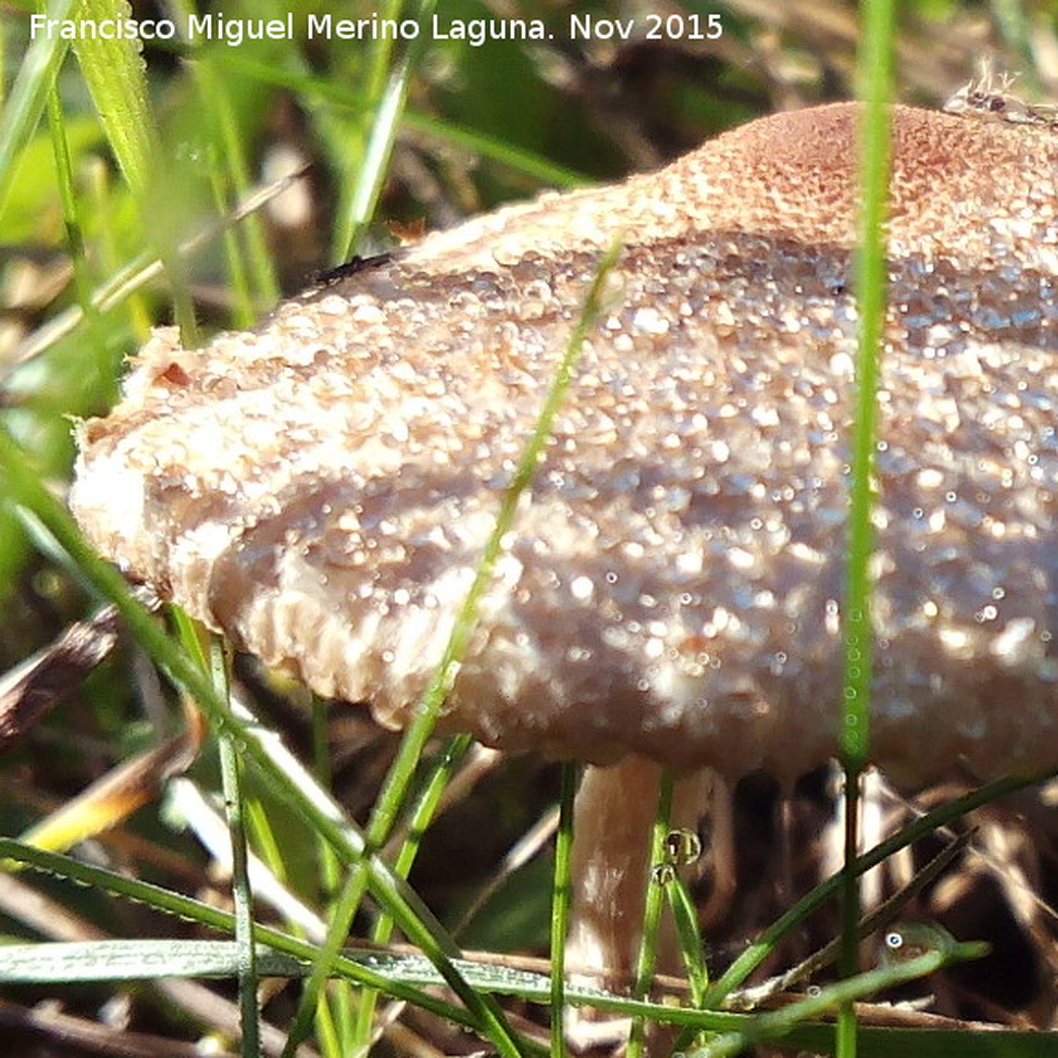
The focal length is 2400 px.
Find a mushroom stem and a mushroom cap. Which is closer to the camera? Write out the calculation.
Mushroom stem: at (621, 864), depth ≈ 14.7 cm
Mushroom cap: at (704, 454), depth ≈ 11.3 cm
Compare the depths: 11.3 < 14.7
Closer to the camera: mushroom cap
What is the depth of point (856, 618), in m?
0.11
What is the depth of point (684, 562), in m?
0.11
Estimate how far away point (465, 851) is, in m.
0.18
